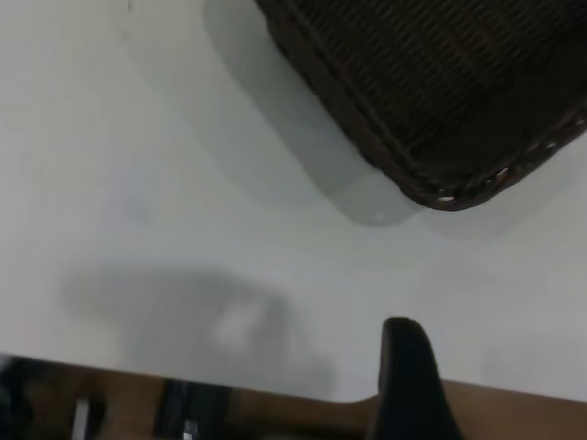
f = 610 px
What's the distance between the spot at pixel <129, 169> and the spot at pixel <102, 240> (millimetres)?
Approx. 48mm.
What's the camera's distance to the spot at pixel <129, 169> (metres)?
Approx. 0.391m.
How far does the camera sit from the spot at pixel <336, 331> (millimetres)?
Approx. 395mm.
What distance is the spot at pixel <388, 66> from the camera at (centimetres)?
Approx. 41.1cm.
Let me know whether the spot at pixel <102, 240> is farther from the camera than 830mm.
Nope.
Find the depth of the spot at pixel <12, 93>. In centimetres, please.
Approx. 38.7cm.
